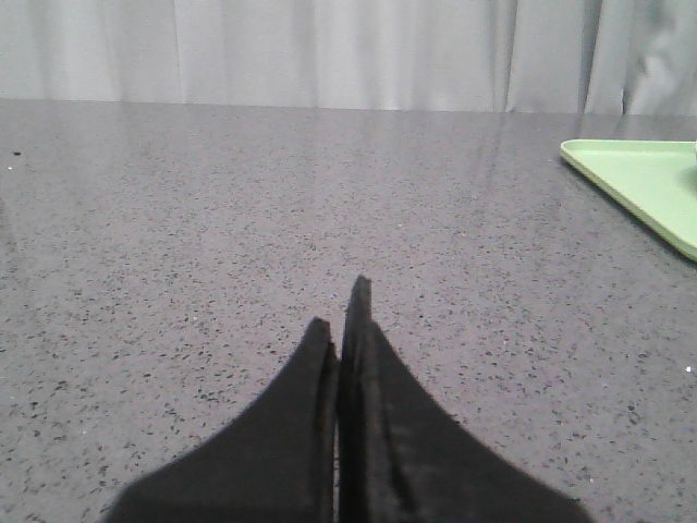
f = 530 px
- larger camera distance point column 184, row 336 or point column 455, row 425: point column 184, row 336
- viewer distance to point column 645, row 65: 28.7 inches
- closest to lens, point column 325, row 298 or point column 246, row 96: point column 325, row 298
